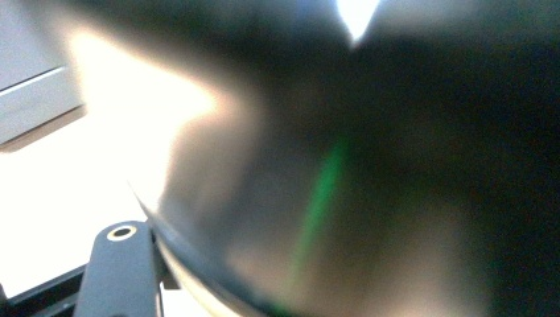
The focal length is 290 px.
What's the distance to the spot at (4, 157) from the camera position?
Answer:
0.144 metres.
